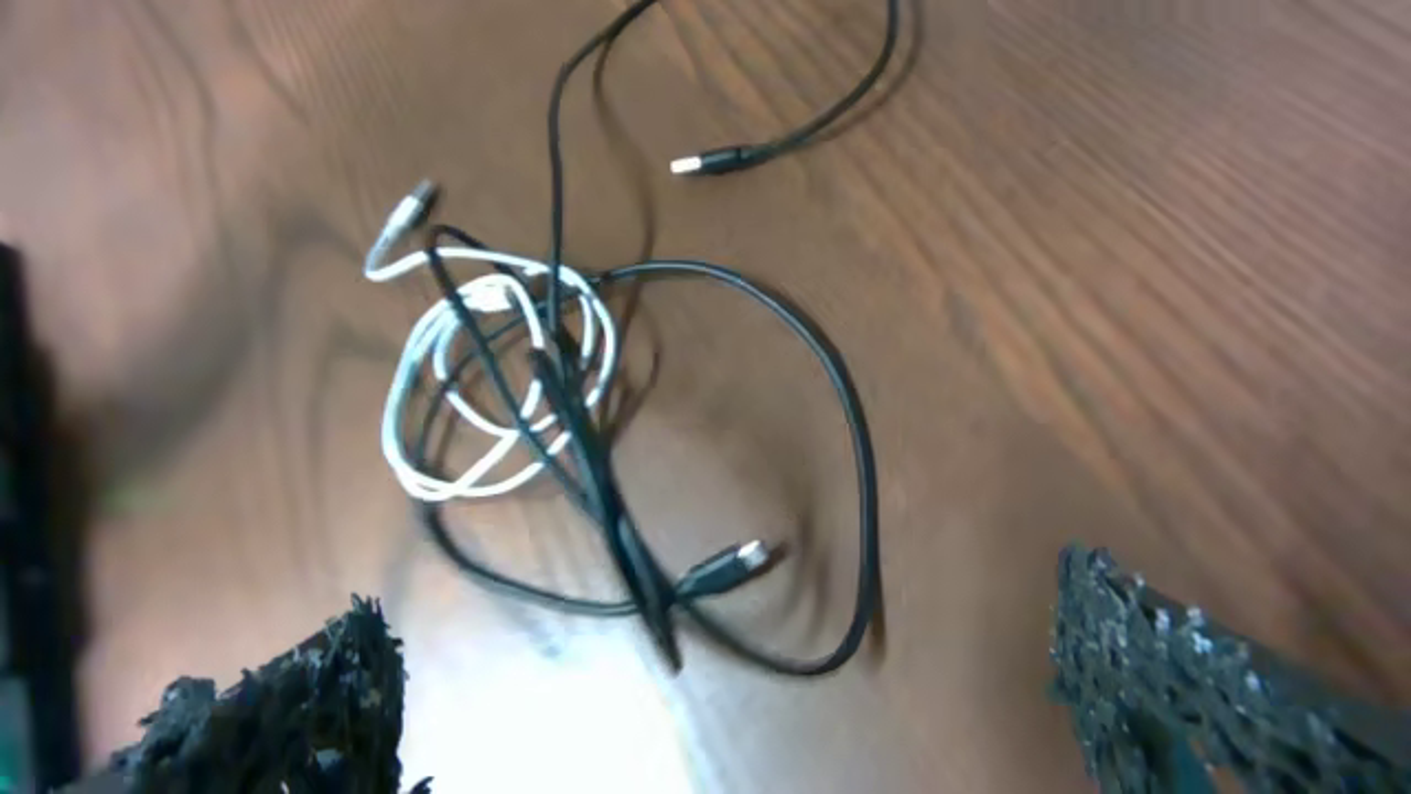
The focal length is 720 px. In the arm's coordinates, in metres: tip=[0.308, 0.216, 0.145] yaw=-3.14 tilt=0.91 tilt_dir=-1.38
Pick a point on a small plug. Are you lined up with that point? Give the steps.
Small plug: pixel (737, 563)
Where the gripper would land, going straight down: (809, 710)
Gap right in the image ≈ -0.022 m
Gap up in the image ≈ 0.047 m
Image right, in the arm's axes = (cos(yaw), sin(yaw)) = (cos(-3.14), sin(-3.14)) = (-1.000, -0.002)
Image up, in the arm's axes = (-sin(yaw), cos(yaw)) = (0.002, -1.000)
Move = gap right * image right + gap up * image up = -0.022 * (-1.000, -0.002) + 0.047 * (0.002, -1.000) = (0.022, -0.047) m
Target = tip + move = (0.308, 0.216) + (0.022, -0.047) = (0.330, 0.169) m
Length of the move = sqrt(0.022^2 + (-0.047)^2) = 0.052 m
Lined up (within 0.02 m)? 0.052 >= 0.02, so no
